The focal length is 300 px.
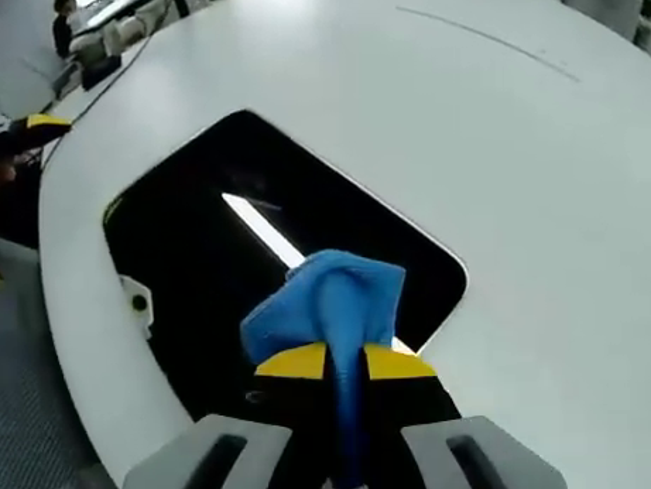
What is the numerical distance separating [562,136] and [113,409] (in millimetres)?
396

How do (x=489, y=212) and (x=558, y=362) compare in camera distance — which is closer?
(x=558, y=362)

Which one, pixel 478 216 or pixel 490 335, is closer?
pixel 490 335

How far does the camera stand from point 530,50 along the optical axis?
0.872 ft

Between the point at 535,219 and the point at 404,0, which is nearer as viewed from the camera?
the point at 535,219

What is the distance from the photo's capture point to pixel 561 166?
173 millimetres

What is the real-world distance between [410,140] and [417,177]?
35mm

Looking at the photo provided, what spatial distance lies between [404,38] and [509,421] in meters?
0.378

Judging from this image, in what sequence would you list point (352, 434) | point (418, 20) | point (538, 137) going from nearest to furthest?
1. point (352, 434)
2. point (538, 137)
3. point (418, 20)

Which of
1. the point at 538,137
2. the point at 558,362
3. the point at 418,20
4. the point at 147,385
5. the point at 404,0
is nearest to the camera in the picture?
the point at 558,362

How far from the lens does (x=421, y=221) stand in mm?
167

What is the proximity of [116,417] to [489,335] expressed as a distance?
0.219m

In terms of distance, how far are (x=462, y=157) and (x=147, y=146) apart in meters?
0.275

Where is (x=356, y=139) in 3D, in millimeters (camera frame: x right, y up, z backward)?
(22, 76, -205)

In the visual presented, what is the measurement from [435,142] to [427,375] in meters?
0.168

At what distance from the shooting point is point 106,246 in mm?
187

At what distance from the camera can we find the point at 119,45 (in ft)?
4.638

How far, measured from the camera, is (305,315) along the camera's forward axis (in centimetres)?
12.1

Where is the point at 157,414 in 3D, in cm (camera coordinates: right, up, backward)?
(-9.4, -9.8, -12.8)

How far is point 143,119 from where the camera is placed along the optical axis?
0.876ft

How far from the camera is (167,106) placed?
27.0cm

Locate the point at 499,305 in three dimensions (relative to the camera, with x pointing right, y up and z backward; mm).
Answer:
(92, -35, -137)

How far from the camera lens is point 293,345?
0.119 meters
